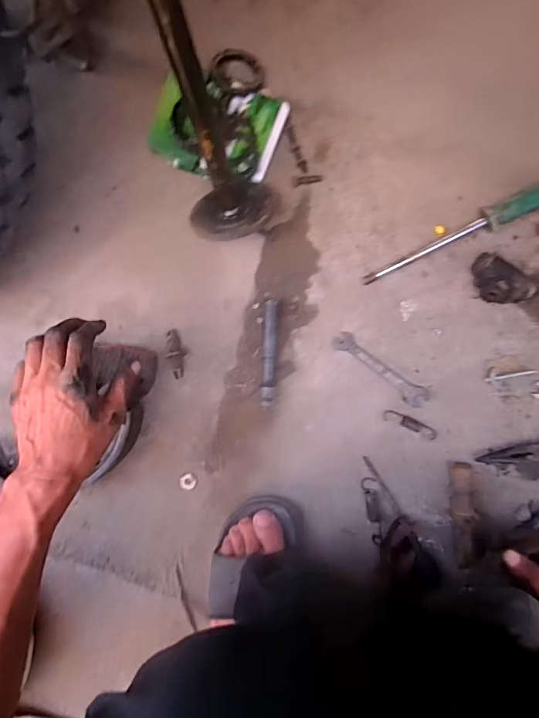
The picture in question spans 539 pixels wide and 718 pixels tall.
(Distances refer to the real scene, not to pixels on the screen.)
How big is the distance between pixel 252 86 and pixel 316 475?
47.7 cm

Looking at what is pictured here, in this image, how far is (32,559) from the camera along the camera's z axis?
0.370m

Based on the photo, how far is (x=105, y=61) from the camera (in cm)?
52.9

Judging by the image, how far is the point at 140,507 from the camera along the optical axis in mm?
565

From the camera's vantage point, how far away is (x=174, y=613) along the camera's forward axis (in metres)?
0.556

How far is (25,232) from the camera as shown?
0.541 meters

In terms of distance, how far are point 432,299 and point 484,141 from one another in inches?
7.53

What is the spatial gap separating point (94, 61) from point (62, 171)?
13.7cm

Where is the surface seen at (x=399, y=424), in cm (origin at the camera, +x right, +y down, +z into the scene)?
(15.8, 7.9, 52.8)

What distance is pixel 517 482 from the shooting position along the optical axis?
531 millimetres

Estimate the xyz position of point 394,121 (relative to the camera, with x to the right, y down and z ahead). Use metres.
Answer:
(0.148, -0.281, 0.515)

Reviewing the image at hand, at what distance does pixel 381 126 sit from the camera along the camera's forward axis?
1.700 ft

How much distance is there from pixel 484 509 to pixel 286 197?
1.474ft

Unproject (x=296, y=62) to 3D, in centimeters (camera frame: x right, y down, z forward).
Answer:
(3.3, -35.2, 51.6)

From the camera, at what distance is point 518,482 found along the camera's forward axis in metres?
0.532

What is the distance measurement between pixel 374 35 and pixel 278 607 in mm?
685

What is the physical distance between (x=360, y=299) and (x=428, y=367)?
119 millimetres

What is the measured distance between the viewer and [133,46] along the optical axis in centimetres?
52.3
